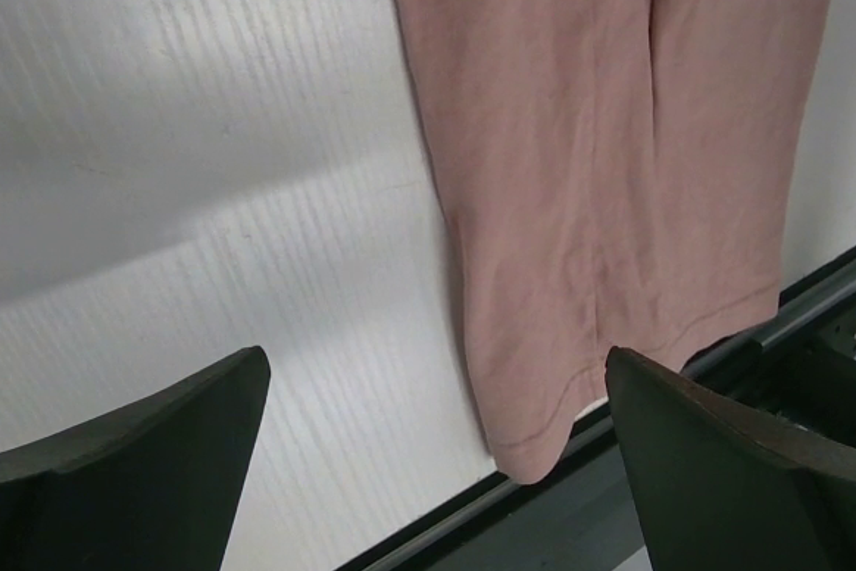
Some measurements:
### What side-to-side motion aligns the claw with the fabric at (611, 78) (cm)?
8 centimetres to the right, roughly.

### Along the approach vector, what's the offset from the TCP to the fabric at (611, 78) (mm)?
About 134 millimetres.

